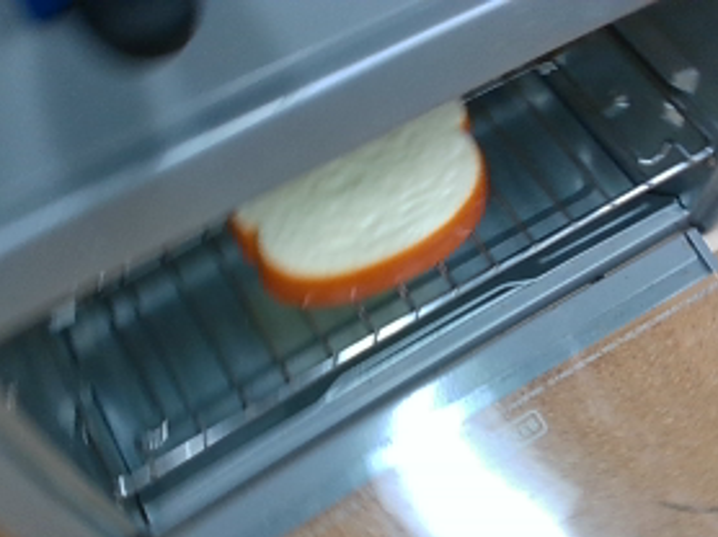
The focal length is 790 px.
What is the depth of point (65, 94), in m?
0.203
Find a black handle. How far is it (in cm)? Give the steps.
Pixel: (145, 29)
Opposite edges: (91, 28), (194, 28)
Apparent span = 194 − 91 = 103 px
Real span ≈ 1.7 cm
Distance from the camera = focal length × real span / apparent span = 790 × 1.7 / 103 = 13.0 cm
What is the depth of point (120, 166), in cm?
19.5
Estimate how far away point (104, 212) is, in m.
0.195
